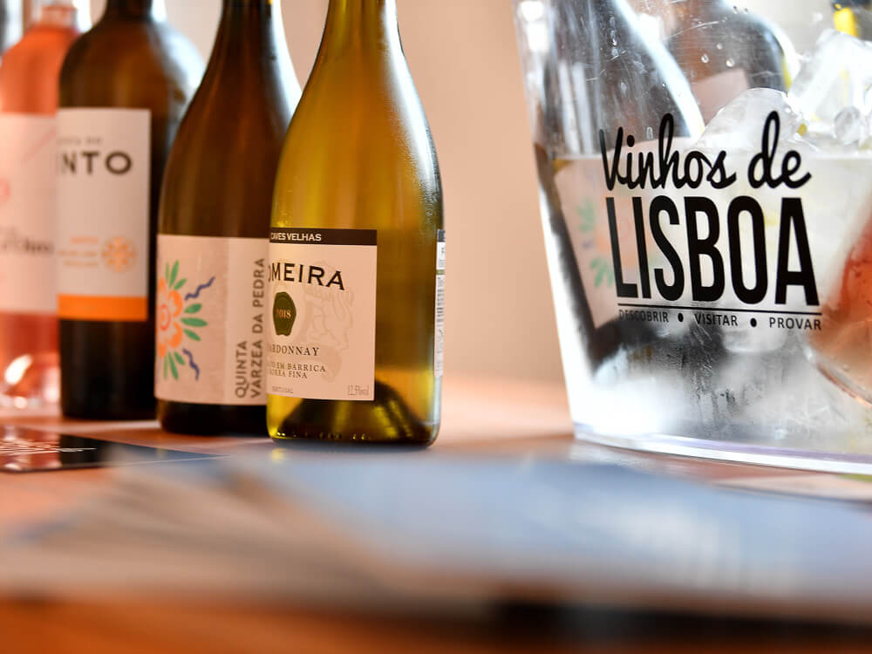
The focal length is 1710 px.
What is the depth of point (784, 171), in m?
0.76
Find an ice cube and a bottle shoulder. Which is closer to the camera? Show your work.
Ice cube: at (749, 121), depth ≈ 77.2 cm
Bottle shoulder: at (128, 60), depth ≈ 90.2 cm
Compare the depths: 77.2 < 90.2
Closer: ice cube
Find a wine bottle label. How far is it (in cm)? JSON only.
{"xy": [103, 214], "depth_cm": 91.0}
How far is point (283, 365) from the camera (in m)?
0.81
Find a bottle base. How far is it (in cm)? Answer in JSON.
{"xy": [357, 421], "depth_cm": 80.6}
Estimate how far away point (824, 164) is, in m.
0.76
